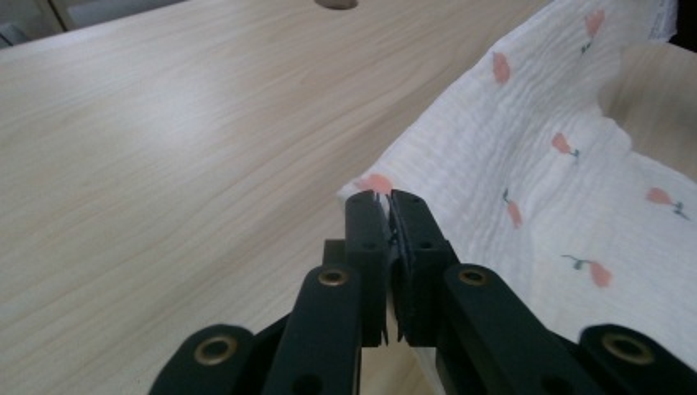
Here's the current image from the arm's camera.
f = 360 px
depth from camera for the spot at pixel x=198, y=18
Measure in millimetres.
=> roughly 337 millimetres
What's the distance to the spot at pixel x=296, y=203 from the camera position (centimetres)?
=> roughly 21.4 centimetres
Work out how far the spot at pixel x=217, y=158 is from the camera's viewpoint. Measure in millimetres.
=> roughly 231 millimetres
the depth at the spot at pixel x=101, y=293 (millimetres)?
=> roughly 169 millimetres
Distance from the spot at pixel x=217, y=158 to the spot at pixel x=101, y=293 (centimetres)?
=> roughly 10.0 centimetres
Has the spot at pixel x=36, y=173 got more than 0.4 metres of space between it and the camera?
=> no
